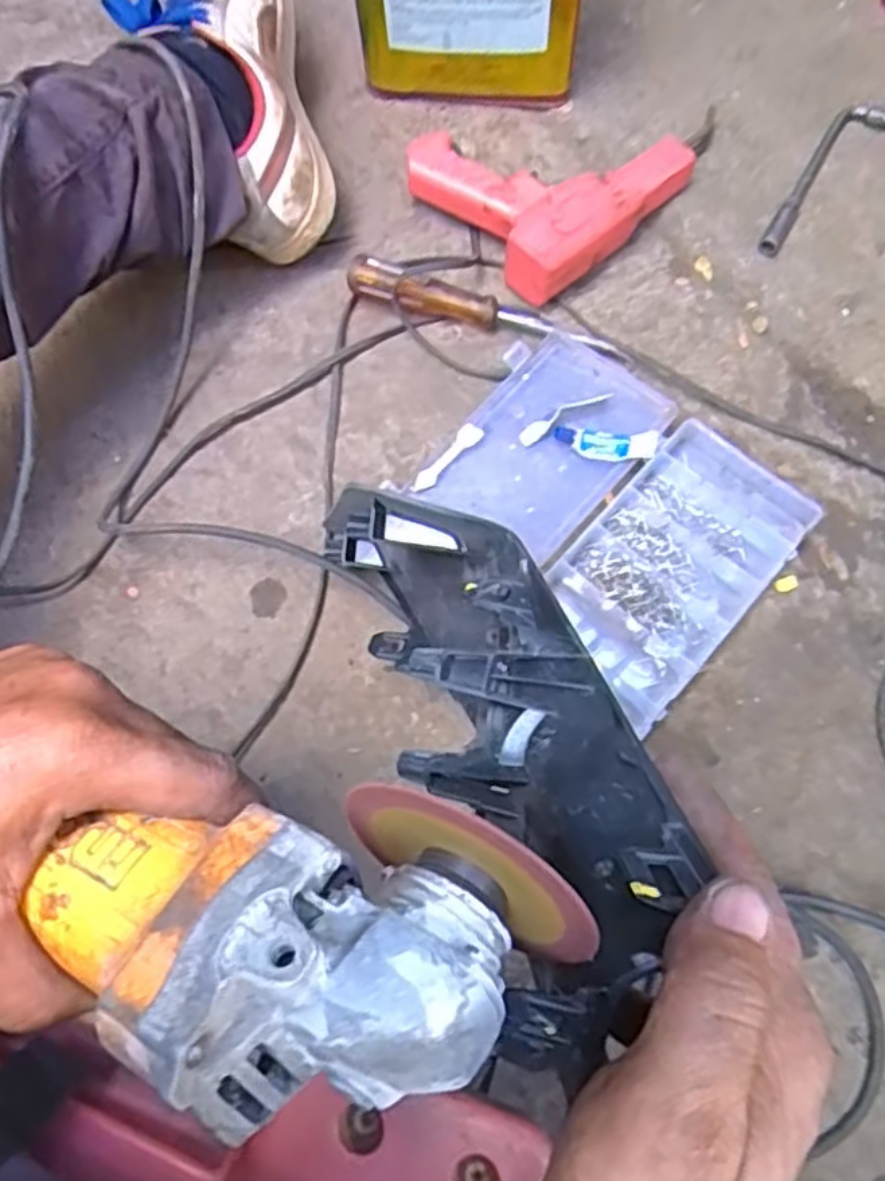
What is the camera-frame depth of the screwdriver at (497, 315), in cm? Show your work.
Opposite edges: (347, 271), (622, 360)
Physical span across the line of sight ≈ 20.1 cm
Apparent span = √((622 - 347)² + (360 - 271)²) = 289 px
Focal length ≈ 840 px
Depth = focal length · physical span / apparent span = 840 · 20.1 / 289 = 58.4 cm
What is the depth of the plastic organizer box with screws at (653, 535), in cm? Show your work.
Opposite edges: (471, 416), (737, 627)
Physical span across the line of sight ≈ 22.0 cm
Apparent span = √((737 - 471)² + (627 - 416)²) = 340 px
Depth = focal length · physical span / apparent span = 840 · 22.0 / 340 = 54.4 cm
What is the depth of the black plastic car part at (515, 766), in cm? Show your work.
Opposite edges: (352, 486), (570, 1099)
Physical span across the line of sight ≈ 25.2 cm
Apparent span = √((570 - 352)² + (1099 - 486)²) = 651 px
Depth = focal length · physical span / apparent span = 840 · 25.2 / 651 = 32.5 cm
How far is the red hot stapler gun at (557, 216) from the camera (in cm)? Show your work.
Opposite edges: (406, 180), (691, 178)
Physical span across the line of sight ≈ 21.0 cm
Apparent span = √((691 - 406)² + (180 - 178)²) = 285 px
Depth = focal length · physical span / apparent span = 840 · 21.0 / 285 = 61.9 cm
